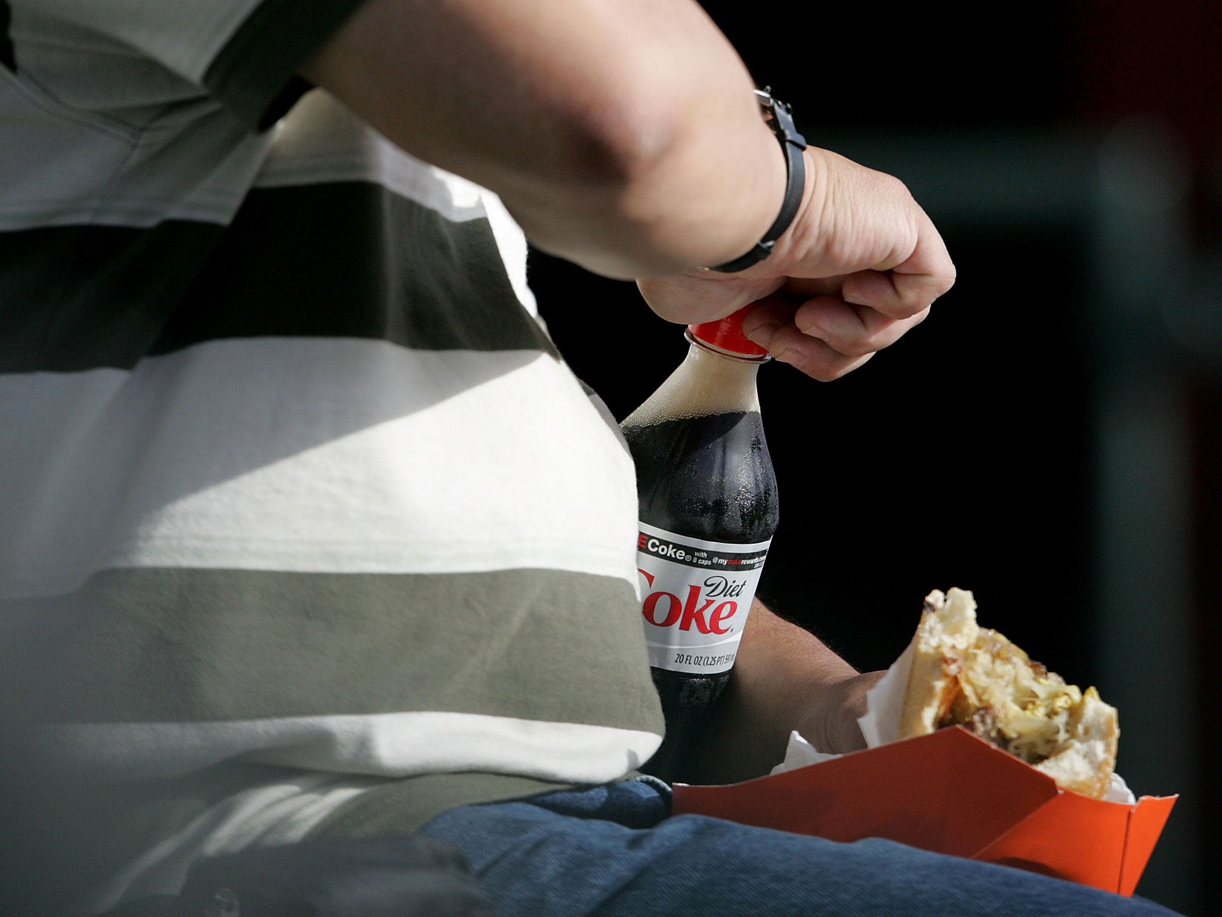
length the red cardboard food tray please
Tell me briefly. Probably 164 millimetres.
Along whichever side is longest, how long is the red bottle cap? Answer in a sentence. That's around 34 millimetres.
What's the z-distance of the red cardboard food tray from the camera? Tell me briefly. Roughly 530 millimetres from the viewpoint.
